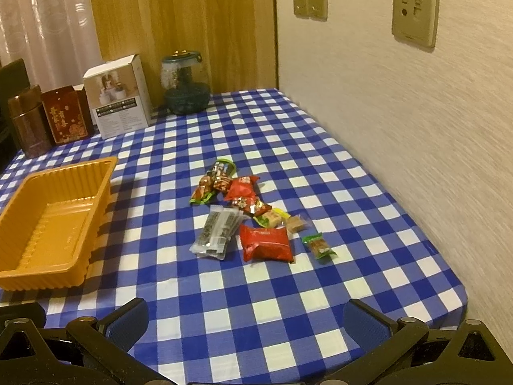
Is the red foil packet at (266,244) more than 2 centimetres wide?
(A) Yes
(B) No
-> (A) Yes
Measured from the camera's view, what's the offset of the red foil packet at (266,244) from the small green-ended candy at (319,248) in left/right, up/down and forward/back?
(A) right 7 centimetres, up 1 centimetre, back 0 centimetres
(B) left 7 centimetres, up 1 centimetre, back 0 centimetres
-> (B) left 7 centimetres, up 1 centimetre, back 0 centimetres
